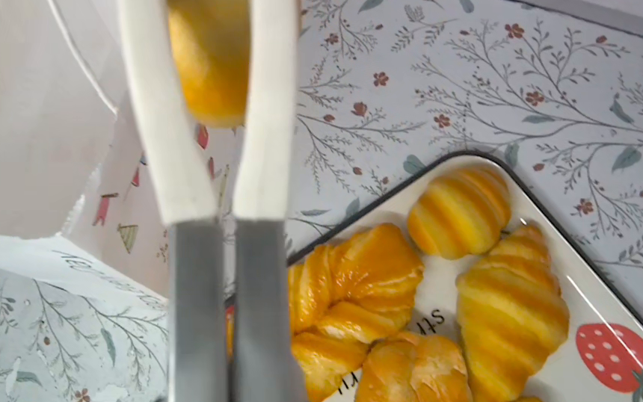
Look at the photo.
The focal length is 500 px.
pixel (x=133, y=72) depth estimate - 6.6 cm
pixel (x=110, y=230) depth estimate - 24.6 cm
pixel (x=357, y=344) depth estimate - 43.4 cm
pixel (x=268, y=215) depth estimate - 6.9 cm
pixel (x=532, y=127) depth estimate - 52.1 cm
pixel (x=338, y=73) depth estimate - 54.2 cm
